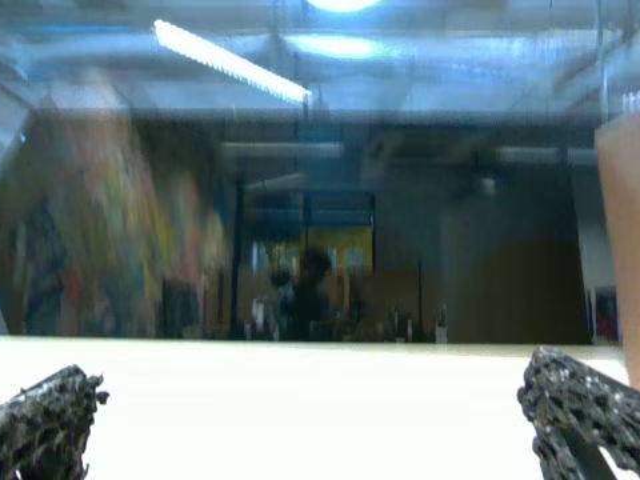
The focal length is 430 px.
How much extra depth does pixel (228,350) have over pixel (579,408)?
63.7 cm
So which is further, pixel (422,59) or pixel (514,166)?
pixel (422,59)
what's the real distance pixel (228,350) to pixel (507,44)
242.9 cm
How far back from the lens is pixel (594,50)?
244.5 cm
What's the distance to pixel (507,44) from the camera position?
242.5 cm
